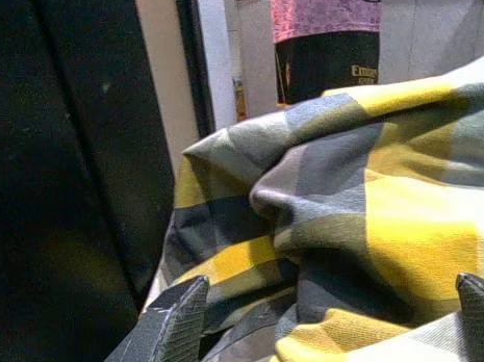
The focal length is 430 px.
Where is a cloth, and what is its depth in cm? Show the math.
Pixel: (301, 10)
Edge pixels: (272, 15), (380, 15)
Size in pixels = 380 - 272 = 108 px
Real size ≈ 28.1 cm
Distance = focal length × real size / size in pixels = 430 × 28.1 / 108 = 111.9 cm
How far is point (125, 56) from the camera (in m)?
0.275
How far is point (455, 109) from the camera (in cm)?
16.3
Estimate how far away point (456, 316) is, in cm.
11.3
